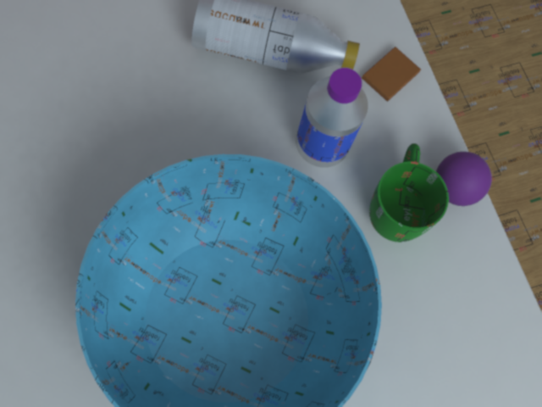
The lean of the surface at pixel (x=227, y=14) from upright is 77 deg.
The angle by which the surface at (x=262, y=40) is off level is 44 deg.
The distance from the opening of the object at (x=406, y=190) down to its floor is 5.7 cm.
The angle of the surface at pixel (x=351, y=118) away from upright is 32 deg.
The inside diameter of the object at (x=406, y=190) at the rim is 6.6 cm.
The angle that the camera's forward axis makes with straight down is 20 deg.
